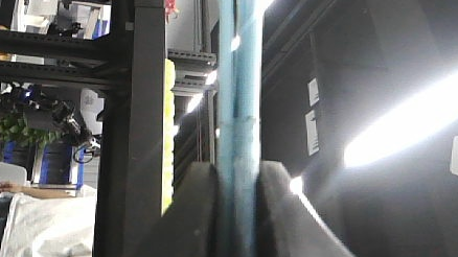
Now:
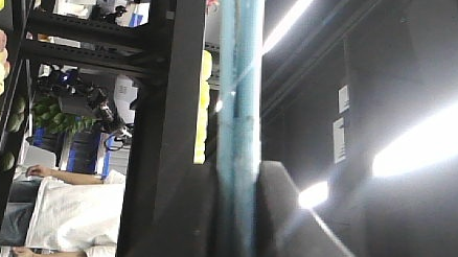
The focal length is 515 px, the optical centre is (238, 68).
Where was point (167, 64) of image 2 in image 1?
[131, 74]
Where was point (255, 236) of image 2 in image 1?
on the gripper
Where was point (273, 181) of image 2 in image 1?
on the gripper
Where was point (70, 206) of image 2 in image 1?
[44, 218]
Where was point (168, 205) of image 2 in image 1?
on the gripper
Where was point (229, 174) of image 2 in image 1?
on the gripper
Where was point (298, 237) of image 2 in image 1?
on the gripper
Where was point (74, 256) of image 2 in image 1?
out of view
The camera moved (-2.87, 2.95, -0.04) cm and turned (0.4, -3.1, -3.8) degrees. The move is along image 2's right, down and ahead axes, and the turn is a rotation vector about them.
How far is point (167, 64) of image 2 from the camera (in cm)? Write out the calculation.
Match in image 1: (131, 74)
Lens distortion: small
Corrected for the turn = (131, 74) rotated by (-0.4, 3.1, 3.8) degrees = (159, 71)
Disparity in x = 159 - 167 = -8 px, too small to triangulate
Depth by eye ~ 192.4 cm
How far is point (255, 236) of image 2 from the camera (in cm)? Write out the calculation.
Match in image 1: it moves with the camera, so can't triangulate
Depth by eye ~ 10.8 cm
